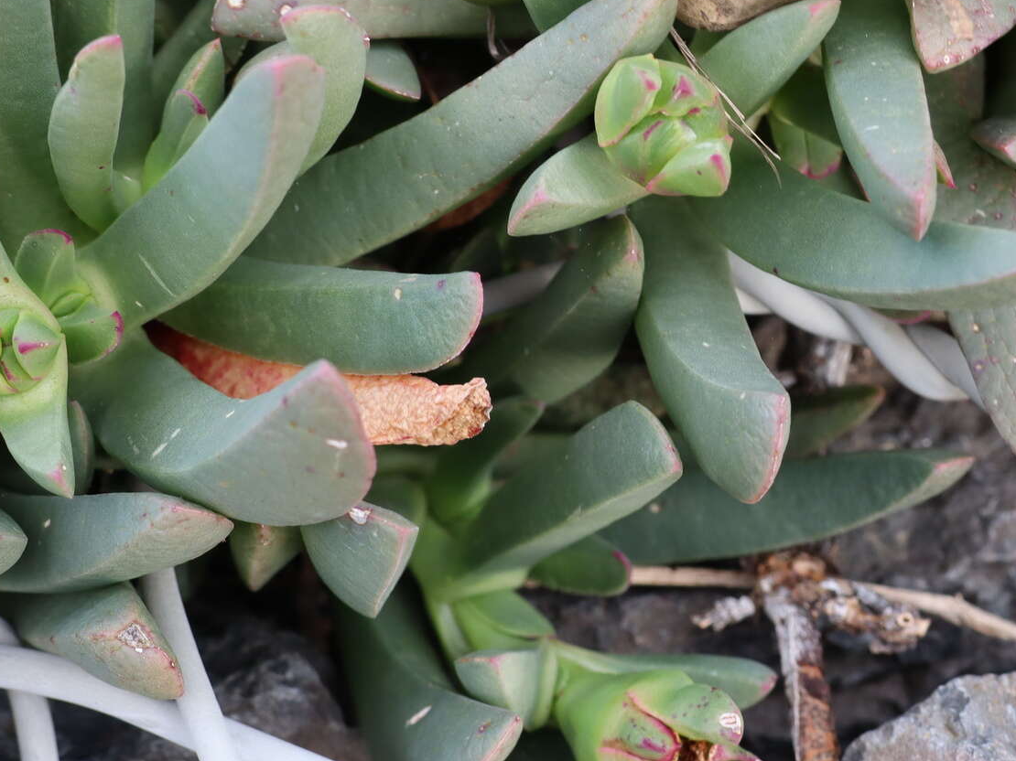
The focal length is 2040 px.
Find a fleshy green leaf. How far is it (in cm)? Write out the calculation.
Position in the image: (464, 135)
Opposite edges: (269, 259), (670, 0)
Size in the image = √((670 - 269)² + (259 - 0)²) = 477 px
Actual size ≈ 6.9 cm
Distance from the camera = focal length · actual size / size in the image = 2040 · 6.9 / 477 = 29.5 cm
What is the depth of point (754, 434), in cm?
28.7
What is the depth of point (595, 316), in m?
0.32
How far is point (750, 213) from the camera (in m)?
0.31
